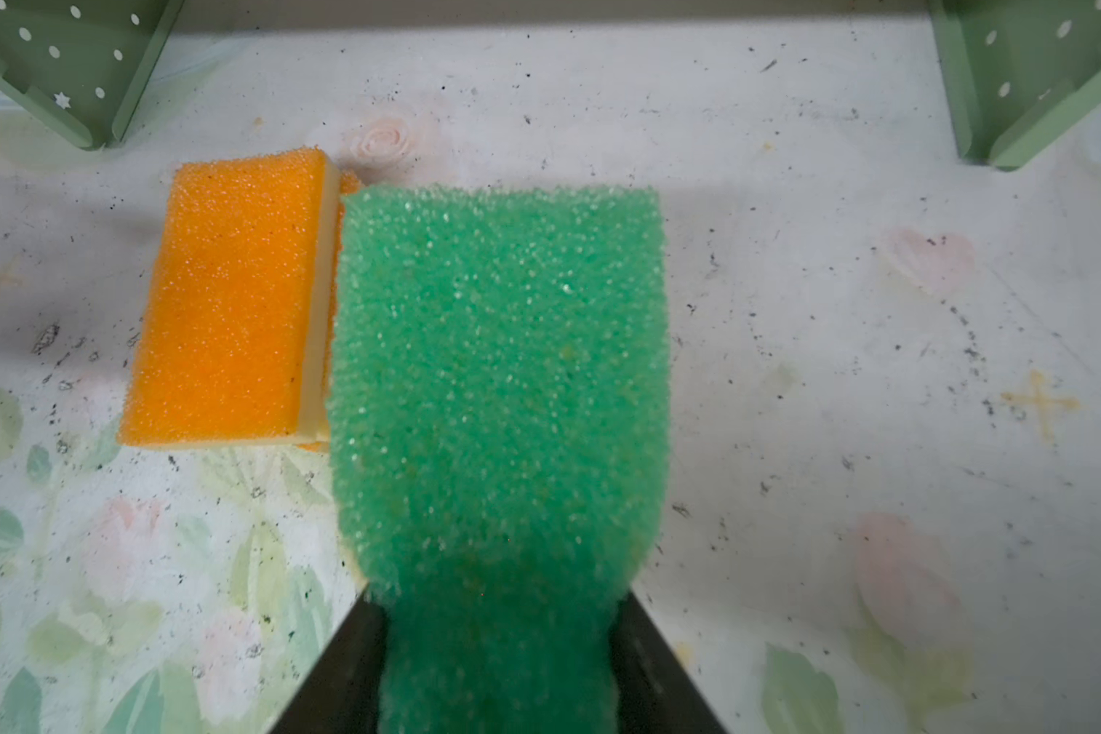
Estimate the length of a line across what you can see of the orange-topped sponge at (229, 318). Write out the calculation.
Physical size ~ 11.5 cm
Opposite edges: (223, 444), (237, 160)
Apparent size = sqrt((237 - 223)**2 + (444 - 160)**2) = 284 px
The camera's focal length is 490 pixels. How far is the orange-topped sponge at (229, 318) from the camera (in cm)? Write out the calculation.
Depth = focal length * physical size / apparent size = 490 * 11.5 / 284 = 19.8 cm
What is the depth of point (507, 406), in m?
0.078
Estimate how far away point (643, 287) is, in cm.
8.1
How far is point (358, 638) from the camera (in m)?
0.075
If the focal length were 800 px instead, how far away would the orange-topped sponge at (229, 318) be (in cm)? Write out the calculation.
Depth = focal length * physical size / apparent size = 800 * 11.5 / 284 = 32.4 cm
